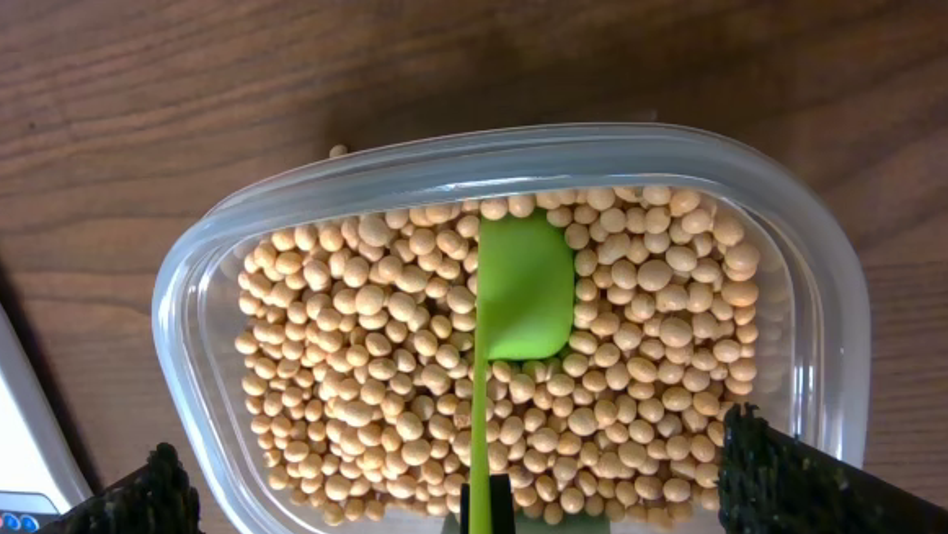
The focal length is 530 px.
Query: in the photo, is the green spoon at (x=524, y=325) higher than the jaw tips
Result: yes
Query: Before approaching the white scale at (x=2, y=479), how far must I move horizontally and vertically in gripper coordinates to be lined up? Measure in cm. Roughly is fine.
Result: 22 centimeters to the left, then 13 centimeters down
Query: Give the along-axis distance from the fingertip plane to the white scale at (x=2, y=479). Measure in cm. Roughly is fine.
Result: around 13 centimeters
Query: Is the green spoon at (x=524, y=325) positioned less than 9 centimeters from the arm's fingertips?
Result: yes
